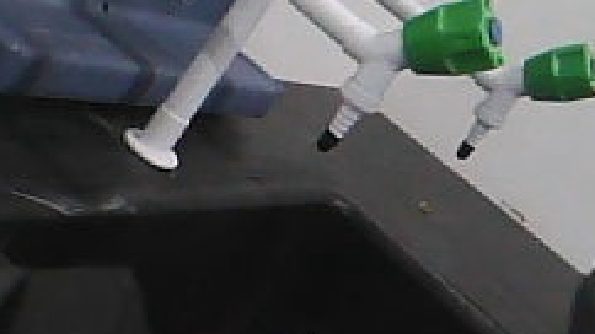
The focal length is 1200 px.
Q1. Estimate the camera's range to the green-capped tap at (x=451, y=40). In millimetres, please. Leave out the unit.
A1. 665

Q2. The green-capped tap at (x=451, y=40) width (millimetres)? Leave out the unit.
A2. 54

